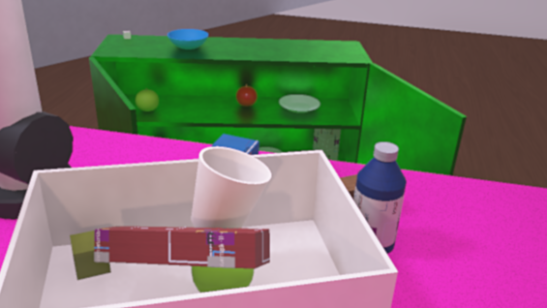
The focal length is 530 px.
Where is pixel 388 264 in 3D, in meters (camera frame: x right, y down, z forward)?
(0.118, 0.113, 0.539)

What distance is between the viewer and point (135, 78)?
6.549 ft

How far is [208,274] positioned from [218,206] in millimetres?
78

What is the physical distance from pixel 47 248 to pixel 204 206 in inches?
9.28

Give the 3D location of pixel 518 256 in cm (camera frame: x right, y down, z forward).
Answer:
(34.9, 14.6, 75.0)

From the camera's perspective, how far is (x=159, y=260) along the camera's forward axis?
1.919 ft

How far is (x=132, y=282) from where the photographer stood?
67.0cm

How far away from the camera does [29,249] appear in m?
0.602

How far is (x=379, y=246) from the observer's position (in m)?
0.565

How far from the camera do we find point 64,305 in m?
0.632

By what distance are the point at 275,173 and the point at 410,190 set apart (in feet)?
0.902

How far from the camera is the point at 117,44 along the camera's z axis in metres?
1.820

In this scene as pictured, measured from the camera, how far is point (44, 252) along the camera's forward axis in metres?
0.671

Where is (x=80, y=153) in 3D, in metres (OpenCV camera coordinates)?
(-0.347, -0.001, 0.960)

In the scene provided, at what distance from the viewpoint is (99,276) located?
677 mm
